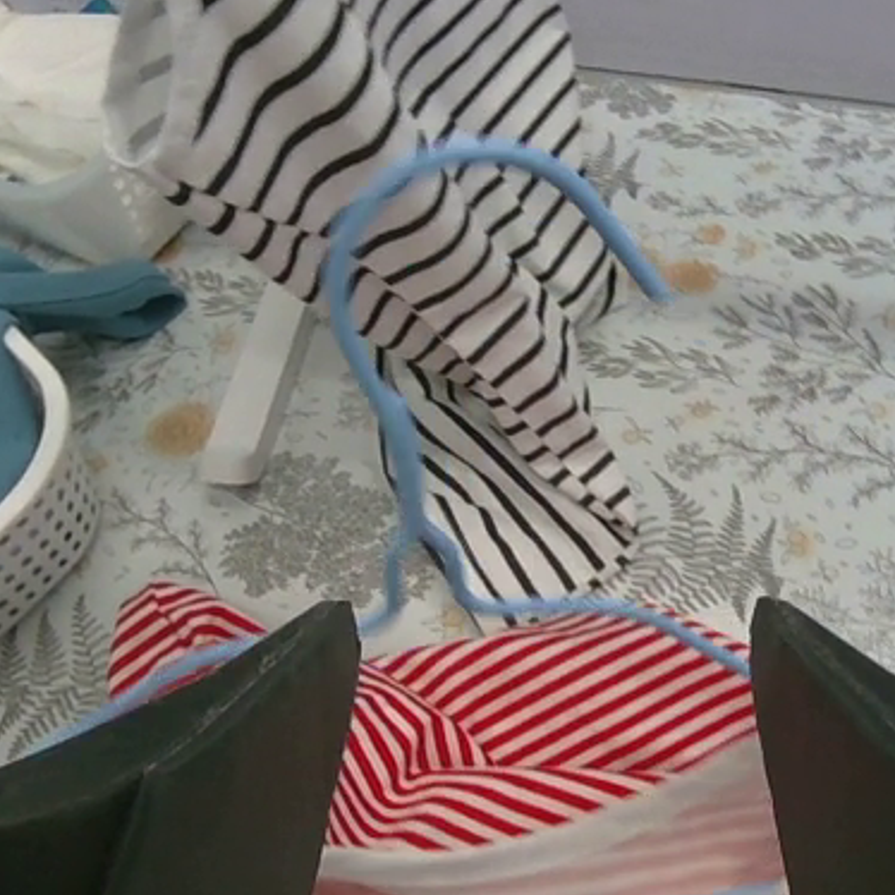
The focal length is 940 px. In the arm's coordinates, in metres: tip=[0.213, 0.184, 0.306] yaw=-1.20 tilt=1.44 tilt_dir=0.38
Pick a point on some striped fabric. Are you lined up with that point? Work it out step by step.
Striped fabric: at (494, 745)
Where the gripper would land if lowered vertically: (623, 871)
Error right in the image ≈ -0.057 m
Error up in the image ≈ 0.064 m
Image right, in the arm's axes = (cos(yaw), sin(yaw)) = (cos(-1.20), sin(-1.20)) = (0.362, -0.932)
Image up, in the arm's axes = (-sin(yaw), cos(yaw)) = (0.932, 0.362)
Move = error right × image right + error up × image up = -0.057 × (0.362, -0.932) + 0.064 × (0.932, 0.362) = (0.039, 0.076) m
Target = tip + move = (0.213, 0.184) + (0.039, 0.076) = (0.252, 0.260) m
Distance to move = √(0.039² + 0.076²) = 0.085 m
Lined up (within 0.02 m)? 0.085 ≥ 0.02, so no
